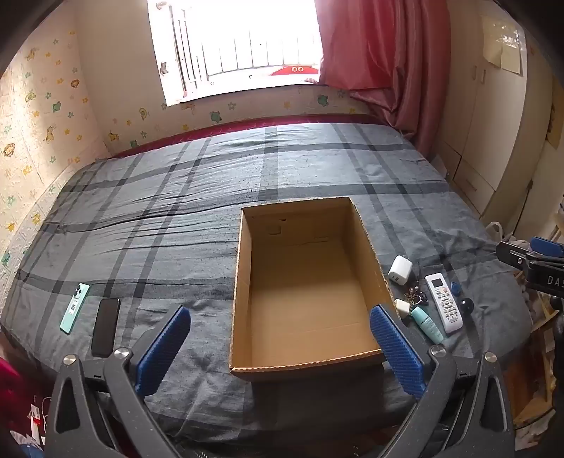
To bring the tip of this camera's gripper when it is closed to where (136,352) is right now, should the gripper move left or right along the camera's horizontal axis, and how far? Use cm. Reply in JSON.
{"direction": "left", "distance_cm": 5.8}

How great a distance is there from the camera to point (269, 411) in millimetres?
261

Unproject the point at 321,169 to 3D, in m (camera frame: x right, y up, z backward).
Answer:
(0.146, 0.248, -0.693)

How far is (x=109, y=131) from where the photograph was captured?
1132 millimetres

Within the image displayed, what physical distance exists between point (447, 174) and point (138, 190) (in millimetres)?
1837

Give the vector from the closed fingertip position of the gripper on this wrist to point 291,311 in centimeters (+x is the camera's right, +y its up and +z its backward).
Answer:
(2.4, -9.0, -25.3)

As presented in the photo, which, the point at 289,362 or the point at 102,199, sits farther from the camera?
the point at 102,199

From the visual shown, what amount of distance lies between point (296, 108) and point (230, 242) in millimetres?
1127

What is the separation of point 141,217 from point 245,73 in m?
1.603

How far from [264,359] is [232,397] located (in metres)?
0.088

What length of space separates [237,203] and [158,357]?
565 millimetres

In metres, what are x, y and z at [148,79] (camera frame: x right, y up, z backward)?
(-0.851, 1.082, -0.927)

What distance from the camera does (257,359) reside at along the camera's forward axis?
333 millimetres

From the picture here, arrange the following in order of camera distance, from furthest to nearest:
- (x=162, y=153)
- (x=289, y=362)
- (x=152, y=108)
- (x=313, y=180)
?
(x=152, y=108)
(x=162, y=153)
(x=313, y=180)
(x=289, y=362)

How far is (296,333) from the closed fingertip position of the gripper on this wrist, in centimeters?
25.9

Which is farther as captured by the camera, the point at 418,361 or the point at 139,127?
the point at 139,127

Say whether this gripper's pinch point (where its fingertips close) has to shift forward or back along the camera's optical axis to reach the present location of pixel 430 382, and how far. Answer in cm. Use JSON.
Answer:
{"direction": "back", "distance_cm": 8.0}

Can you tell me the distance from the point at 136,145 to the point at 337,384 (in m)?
1.822

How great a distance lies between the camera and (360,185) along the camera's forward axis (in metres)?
0.619

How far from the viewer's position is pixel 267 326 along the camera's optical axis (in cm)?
37.1

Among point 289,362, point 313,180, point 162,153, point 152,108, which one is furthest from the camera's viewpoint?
point 152,108

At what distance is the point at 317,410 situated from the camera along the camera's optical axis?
0.840 feet

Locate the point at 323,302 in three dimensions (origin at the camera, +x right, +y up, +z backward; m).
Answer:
(0.083, -0.110, -0.388)

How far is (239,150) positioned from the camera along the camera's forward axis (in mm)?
837

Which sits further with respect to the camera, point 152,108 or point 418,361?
point 152,108

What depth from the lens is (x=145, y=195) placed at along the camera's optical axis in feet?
2.342

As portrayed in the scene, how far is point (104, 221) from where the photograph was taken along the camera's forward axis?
644 mm
